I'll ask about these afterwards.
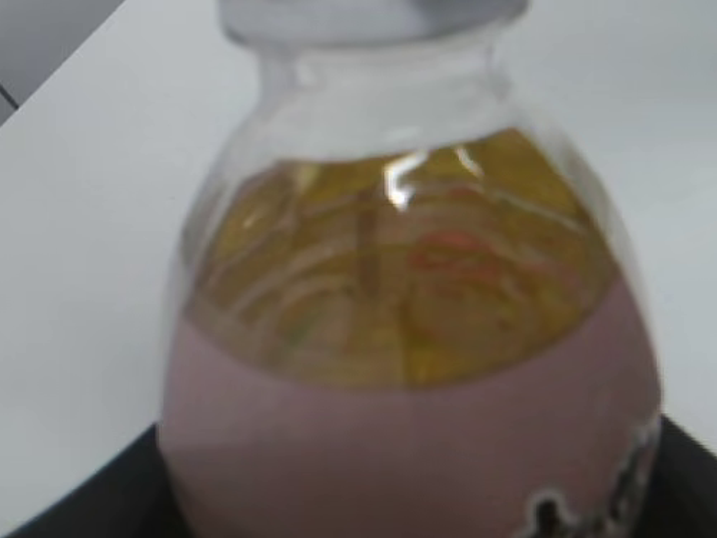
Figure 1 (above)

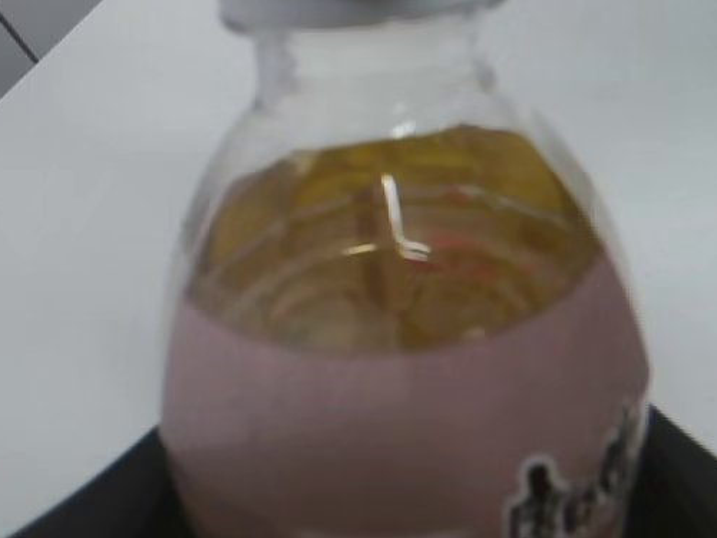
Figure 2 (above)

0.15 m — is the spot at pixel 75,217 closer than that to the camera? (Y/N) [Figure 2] N
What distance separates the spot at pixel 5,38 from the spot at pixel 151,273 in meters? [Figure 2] 0.284 m
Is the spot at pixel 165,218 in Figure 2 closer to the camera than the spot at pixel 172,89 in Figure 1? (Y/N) Y
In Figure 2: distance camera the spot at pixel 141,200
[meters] 0.359 m
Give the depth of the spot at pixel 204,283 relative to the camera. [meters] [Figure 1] 0.322 m
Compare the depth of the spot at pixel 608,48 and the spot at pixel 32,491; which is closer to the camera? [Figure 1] the spot at pixel 32,491
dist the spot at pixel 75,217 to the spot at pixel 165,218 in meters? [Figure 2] 0.054 m
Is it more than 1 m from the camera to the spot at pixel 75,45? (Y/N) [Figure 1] N
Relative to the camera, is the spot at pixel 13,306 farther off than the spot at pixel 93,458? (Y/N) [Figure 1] Y
